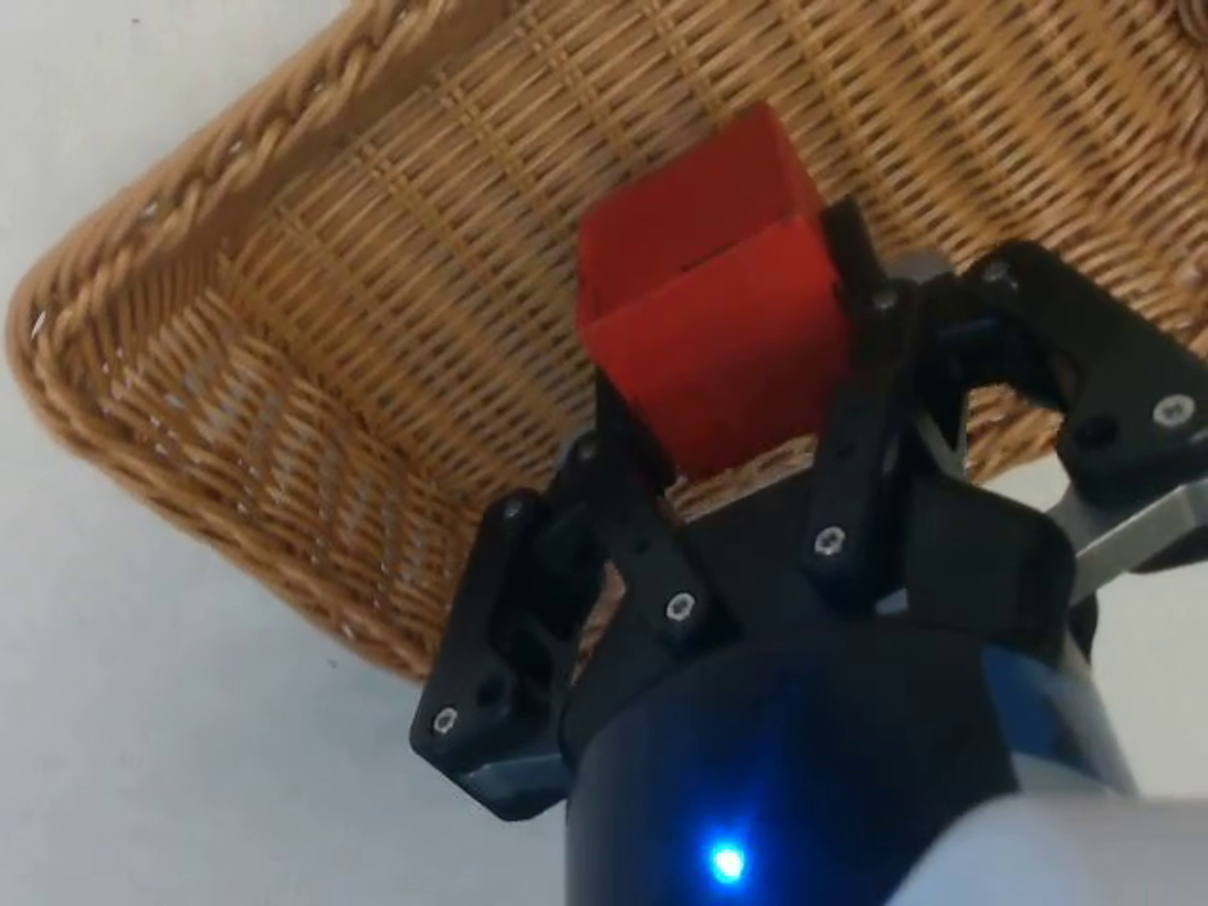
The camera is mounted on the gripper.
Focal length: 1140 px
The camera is 0.296 m above the table.
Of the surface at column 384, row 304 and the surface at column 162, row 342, the surface at column 384, row 304 is lower.
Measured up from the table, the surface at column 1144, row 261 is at 0.029 m.
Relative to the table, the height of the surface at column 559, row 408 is 0.017 m.
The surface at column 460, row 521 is 0.020 m above the table.
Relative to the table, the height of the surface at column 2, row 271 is 0.000 m.
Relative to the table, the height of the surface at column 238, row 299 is 0.017 m.
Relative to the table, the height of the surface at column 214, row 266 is 0.019 m.
